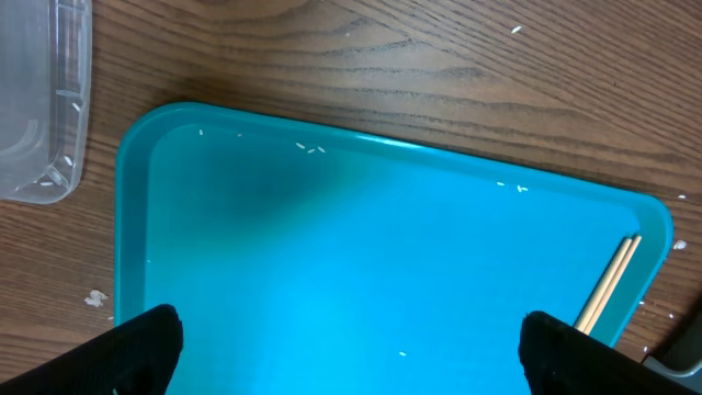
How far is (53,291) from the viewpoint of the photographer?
0.848ft

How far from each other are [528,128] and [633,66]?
3.21 inches

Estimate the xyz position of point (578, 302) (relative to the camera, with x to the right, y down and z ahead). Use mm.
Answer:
(199, 91, 311)

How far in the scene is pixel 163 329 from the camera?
0.087 meters

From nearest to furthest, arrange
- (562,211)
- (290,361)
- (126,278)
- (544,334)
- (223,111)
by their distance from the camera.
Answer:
1. (544,334)
2. (223,111)
3. (126,278)
4. (562,211)
5. (290,361)

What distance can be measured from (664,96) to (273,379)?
0.376 metres

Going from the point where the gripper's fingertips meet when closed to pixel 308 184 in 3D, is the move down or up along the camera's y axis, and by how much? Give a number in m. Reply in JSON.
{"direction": "up", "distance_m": 0.043}

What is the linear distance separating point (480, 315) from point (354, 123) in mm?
197

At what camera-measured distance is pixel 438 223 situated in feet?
0.884

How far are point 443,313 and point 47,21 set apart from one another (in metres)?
0.332

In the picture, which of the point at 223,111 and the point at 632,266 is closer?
the point at 223,111

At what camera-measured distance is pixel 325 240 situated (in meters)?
0.265

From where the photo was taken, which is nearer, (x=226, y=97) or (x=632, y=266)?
(x=226, y=97)

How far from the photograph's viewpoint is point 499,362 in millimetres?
326

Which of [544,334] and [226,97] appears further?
[226,97]

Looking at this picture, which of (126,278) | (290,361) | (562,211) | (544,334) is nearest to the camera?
(544,334)

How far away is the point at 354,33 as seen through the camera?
219mm

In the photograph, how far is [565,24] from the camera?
0.752 ft

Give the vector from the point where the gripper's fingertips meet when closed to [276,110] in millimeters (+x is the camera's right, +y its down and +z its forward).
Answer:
(-48, -91, 135)

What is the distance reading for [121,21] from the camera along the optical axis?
20.5 centimetres

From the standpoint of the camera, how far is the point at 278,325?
28.7 cm

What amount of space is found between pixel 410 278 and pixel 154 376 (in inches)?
8.73

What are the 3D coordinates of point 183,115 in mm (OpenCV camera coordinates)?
(-105, -52, 222)

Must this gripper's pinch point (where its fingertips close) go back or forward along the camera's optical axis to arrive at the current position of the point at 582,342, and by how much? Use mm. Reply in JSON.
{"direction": "back", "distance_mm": 22}

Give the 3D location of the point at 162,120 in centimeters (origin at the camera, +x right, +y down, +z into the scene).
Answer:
(-11.8, -4.9, 22.0)

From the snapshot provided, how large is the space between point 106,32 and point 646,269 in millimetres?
428

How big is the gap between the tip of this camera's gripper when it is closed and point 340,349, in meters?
0.227
